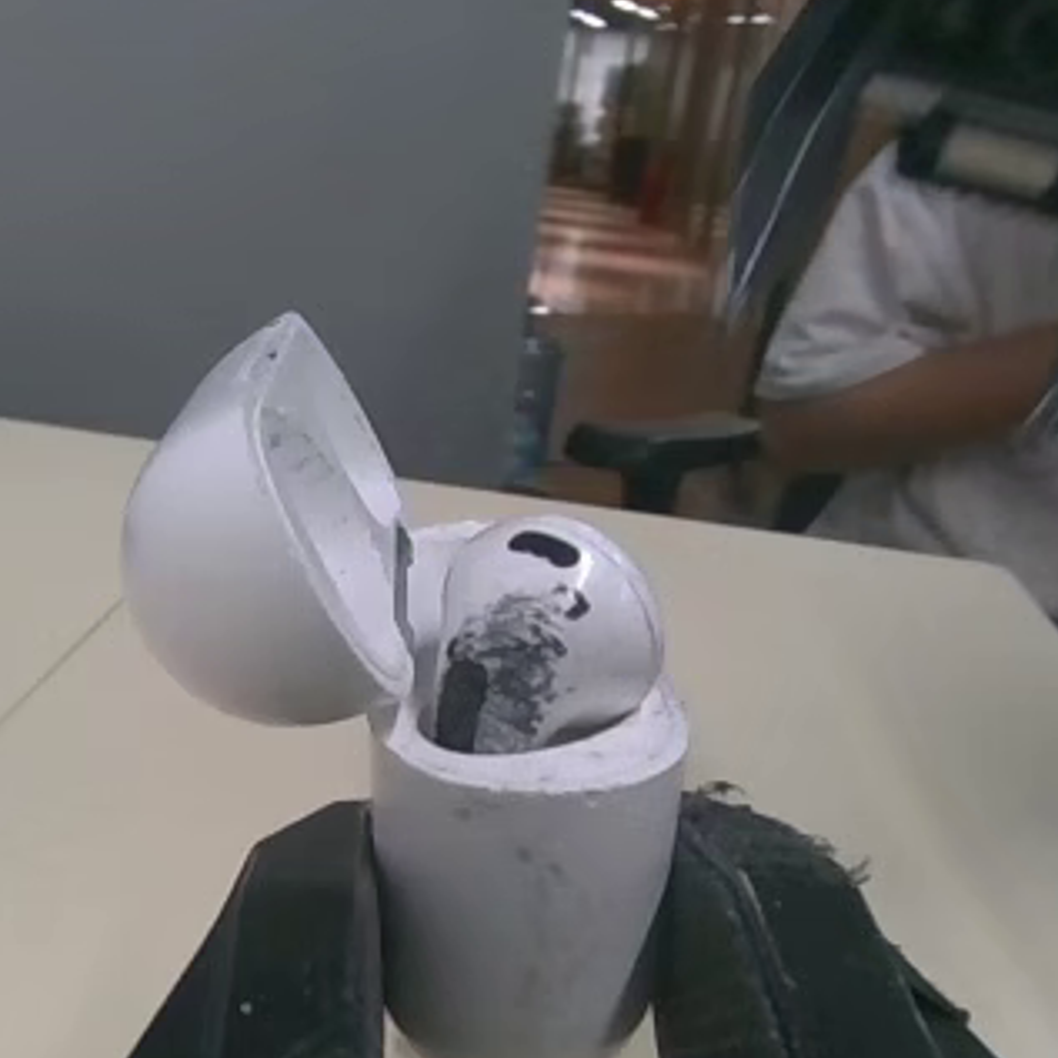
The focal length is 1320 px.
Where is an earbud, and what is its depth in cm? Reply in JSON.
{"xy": [552, 645], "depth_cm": 7.8}
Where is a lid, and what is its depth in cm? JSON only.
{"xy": [261, 512], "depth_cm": 7.1}
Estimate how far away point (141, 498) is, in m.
0.076
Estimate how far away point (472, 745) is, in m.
0.078
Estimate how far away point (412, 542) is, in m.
0.084
